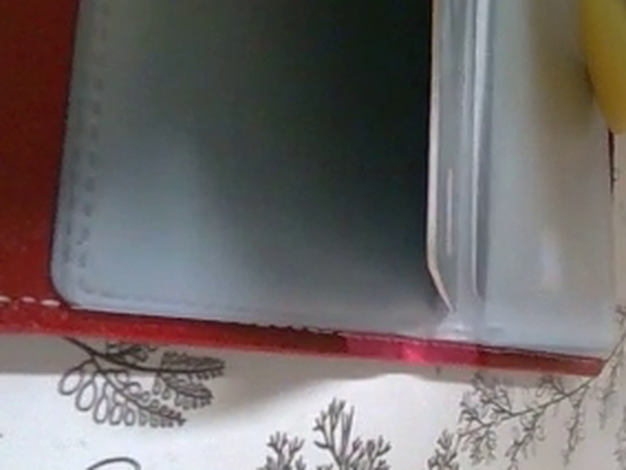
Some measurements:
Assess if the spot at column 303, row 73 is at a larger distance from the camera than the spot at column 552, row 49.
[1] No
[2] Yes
[1] No
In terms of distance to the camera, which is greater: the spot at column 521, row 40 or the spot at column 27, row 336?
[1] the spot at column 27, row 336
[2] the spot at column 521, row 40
[2] the spot at column 521, row 40
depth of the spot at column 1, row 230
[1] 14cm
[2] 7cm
[2] 7cm
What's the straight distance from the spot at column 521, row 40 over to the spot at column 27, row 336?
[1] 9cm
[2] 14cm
[1] 9cm
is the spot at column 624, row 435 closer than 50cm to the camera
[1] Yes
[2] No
[1] Yes
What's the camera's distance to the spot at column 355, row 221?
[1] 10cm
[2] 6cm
[1] 10cm
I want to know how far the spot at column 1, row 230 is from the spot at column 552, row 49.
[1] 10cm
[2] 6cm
[1] 10cm
